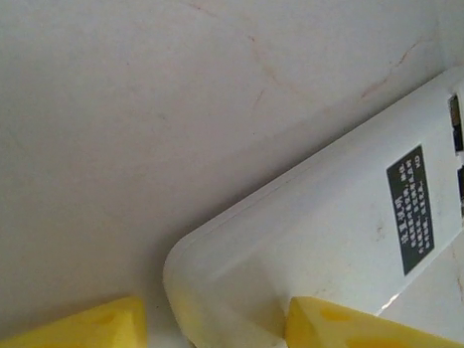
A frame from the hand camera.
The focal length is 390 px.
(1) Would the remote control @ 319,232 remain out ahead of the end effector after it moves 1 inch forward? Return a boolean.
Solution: False
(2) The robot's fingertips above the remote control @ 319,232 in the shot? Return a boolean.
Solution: False.
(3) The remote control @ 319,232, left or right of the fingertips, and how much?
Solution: Close to 26 millimeters to the right.
